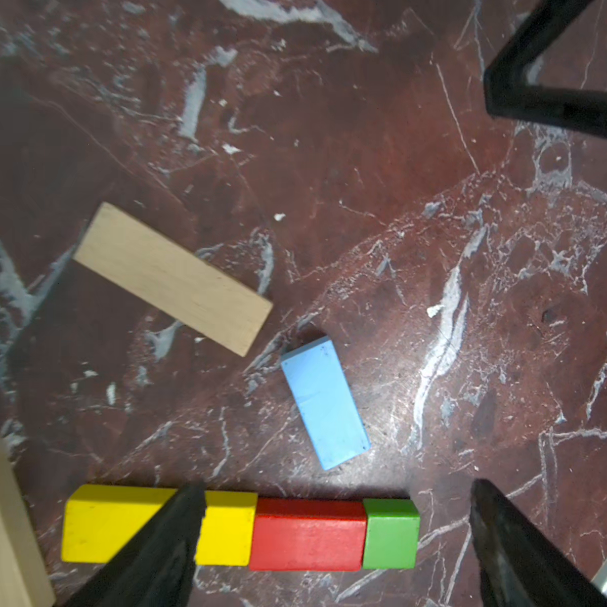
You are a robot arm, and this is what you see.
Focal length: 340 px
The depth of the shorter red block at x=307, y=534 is 18.2 centimeters.
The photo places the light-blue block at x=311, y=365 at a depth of 17.7 centimeters.
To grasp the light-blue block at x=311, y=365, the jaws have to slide left.
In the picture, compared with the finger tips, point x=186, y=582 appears lower.
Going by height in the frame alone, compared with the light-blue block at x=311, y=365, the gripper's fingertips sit lower.
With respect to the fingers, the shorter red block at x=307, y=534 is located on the left.
